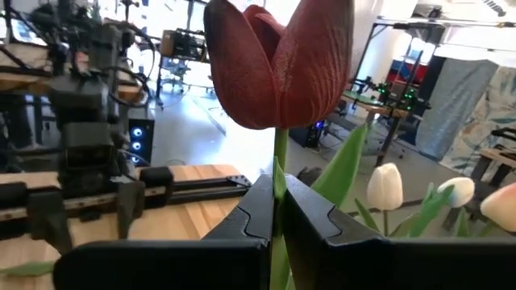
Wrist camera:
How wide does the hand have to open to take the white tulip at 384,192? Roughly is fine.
That'd be about 31 mm.

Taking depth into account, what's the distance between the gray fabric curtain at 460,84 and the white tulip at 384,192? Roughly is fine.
5077 mm

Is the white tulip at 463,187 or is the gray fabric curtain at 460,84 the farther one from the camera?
Looks like the gray fabric curtain.

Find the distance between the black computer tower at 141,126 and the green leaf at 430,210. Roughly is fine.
The distance is about 2063 mm.

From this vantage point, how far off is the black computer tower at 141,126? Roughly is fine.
Roughly 2048 mm from the viewpoint.

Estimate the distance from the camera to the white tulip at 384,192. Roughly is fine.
Maybe 257 mm.

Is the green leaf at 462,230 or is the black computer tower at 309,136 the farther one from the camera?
The black computer tower is deeper.

